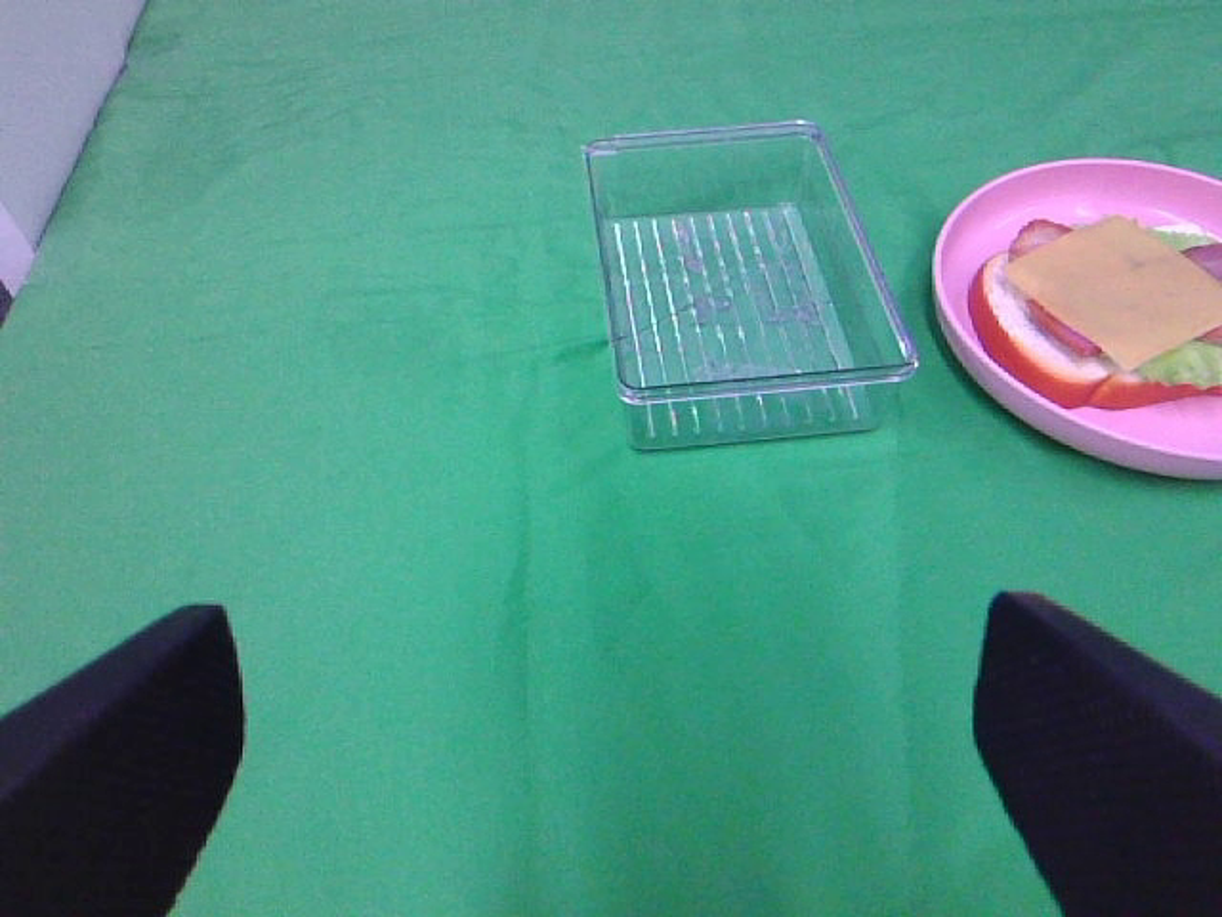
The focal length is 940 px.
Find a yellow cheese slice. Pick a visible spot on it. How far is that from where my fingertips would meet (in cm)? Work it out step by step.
Where the fingertips would meet: at (606, 664), depth ≈ 12.1 cm
Yellow cheese slice: at (1117, 285), depth ≈ 46.8 cm
Forward = object depth − fingertip depth = 46.8 − 12.1 = 34.7 cm
Right of the fingertips ≈ 25.1 cm
Down from the fingertips ≈ -9.6 cm
Total distance = √(forward² + right² + down²) = √(34.7² + 25.1² + (-9.6)²) = 43.9 cm
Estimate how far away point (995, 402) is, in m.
0.462
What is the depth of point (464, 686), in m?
0.376
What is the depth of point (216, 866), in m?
0.336
